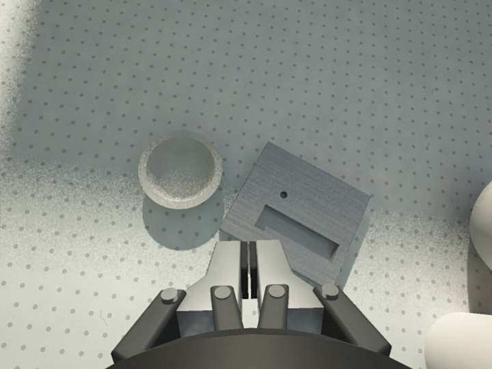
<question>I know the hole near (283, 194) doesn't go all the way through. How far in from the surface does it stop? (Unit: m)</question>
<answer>0.006</answer>
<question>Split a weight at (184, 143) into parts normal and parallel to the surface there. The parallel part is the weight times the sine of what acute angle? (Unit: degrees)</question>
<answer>62</answer>
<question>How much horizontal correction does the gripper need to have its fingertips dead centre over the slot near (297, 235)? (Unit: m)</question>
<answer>0.038</answer>
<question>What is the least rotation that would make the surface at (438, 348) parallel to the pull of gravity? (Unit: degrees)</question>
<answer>6</answer>
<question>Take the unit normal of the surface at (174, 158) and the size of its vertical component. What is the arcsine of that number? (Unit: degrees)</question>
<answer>90</answer>
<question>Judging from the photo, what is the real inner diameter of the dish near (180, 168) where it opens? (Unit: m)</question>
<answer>0.042</answer>
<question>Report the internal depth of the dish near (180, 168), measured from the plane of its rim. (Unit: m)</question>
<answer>0.010</answer>
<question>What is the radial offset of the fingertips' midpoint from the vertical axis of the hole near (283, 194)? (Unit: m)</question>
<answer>0.047</answer>
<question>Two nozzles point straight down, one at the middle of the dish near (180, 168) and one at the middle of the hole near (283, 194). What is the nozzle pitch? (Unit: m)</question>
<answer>0.066</answer>
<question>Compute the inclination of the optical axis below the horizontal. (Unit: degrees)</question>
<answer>75</answer>
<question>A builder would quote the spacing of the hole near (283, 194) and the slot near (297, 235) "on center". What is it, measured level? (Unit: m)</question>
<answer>0.026</answer>
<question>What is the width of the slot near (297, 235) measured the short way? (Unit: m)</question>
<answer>0.016</answer>
